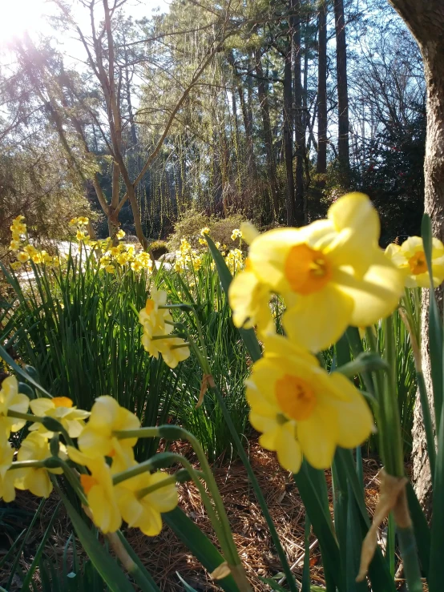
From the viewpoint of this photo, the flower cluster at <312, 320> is 17 centimeters away.
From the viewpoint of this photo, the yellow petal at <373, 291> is 17 centimeters away.
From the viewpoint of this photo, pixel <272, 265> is 18 centimeters away.
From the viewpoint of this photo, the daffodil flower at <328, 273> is 18 centimeters away.
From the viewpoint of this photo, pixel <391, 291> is 16 centimeters away.
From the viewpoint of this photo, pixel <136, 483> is 21 centimeters away.
